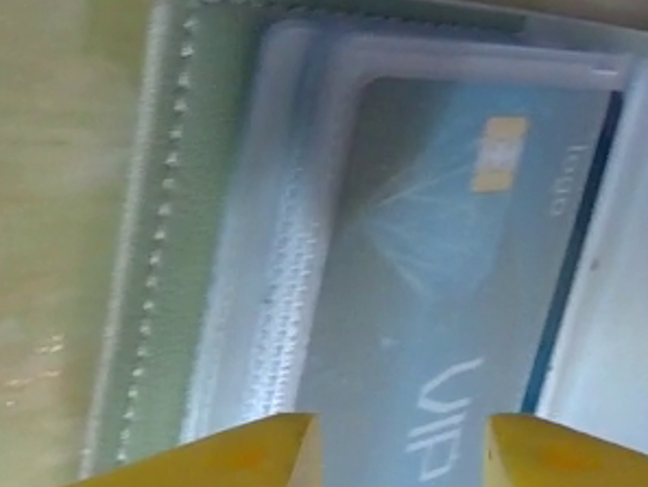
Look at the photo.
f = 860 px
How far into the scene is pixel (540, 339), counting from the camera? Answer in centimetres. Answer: 13.9 centimetres from the camera.
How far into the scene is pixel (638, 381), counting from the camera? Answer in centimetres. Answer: 17.6 centimetres from the camera.
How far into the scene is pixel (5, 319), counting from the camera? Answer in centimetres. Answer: 10.0 centimetres from the camera.
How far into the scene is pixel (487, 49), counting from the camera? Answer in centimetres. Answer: 10.6 centimetres from the camera.
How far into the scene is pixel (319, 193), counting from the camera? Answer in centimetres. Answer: 10.1 centimetres from the camera.
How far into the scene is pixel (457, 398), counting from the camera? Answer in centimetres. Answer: 13.2 centimetres from the camera.
